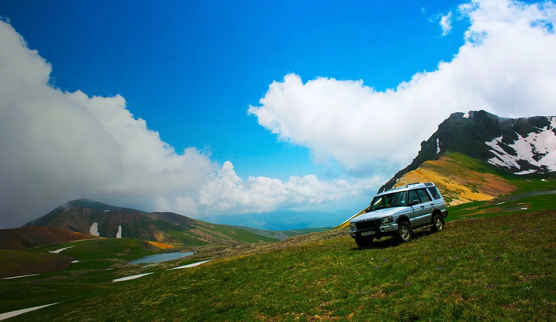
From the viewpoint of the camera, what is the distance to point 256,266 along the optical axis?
21062mm

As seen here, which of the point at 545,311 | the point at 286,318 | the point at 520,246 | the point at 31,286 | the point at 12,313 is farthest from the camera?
the point at 31,286

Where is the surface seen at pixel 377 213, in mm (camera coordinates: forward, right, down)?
(18391, 6884, 3661)

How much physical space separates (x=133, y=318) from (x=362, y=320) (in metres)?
12.7

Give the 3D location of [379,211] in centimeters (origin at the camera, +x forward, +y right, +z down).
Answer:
(1914, 737, 363)

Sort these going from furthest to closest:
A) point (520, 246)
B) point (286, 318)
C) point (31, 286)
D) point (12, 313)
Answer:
1. point (31, 286)
2. point (12, 313)
3. point (520, 246)
4. point (286, 318)

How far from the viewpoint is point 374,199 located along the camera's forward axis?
21.8m

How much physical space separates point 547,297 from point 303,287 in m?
8.81

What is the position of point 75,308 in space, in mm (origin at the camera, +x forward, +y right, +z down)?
(20672, -15778, 11552)

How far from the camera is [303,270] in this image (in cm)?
1616

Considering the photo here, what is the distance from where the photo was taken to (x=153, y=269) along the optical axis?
64875mm

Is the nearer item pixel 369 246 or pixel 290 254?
pixel 369 246

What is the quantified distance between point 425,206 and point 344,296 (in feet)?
42.3

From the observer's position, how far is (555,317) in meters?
6.05

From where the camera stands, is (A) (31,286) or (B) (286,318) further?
(A) (31,286)

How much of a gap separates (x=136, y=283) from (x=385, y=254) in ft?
87.7

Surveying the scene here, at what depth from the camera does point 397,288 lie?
10109 mm

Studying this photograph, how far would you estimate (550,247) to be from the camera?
11.4 meters

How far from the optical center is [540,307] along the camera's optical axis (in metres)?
6.68

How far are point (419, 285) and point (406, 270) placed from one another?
6.78ft

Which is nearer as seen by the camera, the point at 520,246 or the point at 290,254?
the point at 520,246

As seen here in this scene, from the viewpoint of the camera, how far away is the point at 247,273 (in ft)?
63.3

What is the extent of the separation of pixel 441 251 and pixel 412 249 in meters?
1.73
